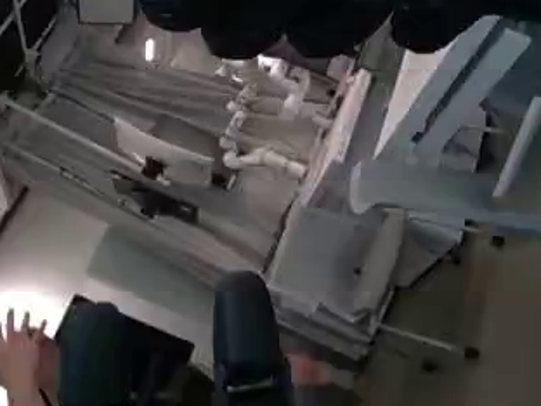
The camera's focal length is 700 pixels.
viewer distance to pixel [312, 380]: 4.2 m
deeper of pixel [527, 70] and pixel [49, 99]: Pixel [49, 99]
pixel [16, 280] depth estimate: 4.4 m
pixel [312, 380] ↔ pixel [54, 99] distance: 2.6 m
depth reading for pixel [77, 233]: 4.6 m
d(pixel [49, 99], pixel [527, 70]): 3.9 m
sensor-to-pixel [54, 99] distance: 4.9 m
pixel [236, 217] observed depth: 4.5 m
